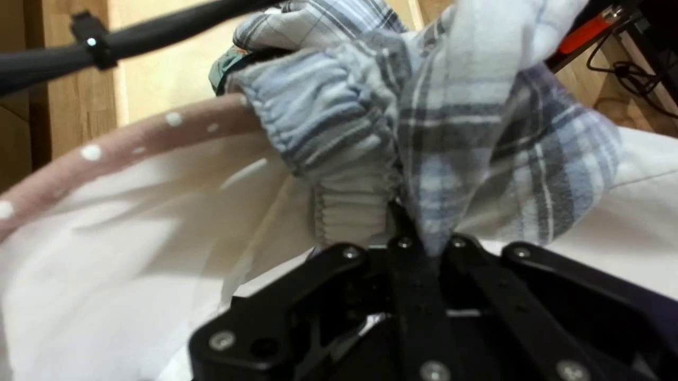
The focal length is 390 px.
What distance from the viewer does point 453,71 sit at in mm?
123

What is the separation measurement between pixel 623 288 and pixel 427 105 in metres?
0.08

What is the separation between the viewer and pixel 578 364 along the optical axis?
70mm

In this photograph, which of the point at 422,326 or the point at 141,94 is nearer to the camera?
the point at 422,326

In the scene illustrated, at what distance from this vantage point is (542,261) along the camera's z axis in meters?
0.12

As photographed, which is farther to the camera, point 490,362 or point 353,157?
point 353,157

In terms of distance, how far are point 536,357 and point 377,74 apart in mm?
110

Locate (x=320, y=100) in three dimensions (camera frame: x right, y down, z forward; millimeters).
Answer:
(-8, -35, 150)

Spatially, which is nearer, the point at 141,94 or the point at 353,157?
the point at 353,157

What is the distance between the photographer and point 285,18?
42.3cm

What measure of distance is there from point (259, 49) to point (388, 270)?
0.42 metres

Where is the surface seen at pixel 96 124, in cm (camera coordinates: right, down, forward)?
(-63.3, -17.3, 100.7)

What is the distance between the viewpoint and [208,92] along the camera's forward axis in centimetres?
58.2

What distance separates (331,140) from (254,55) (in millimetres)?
367

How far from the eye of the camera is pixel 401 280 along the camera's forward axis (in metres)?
0.10

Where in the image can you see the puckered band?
(323, 116)

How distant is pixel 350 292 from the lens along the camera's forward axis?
11.9 cm

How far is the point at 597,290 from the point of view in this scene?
0.10 m
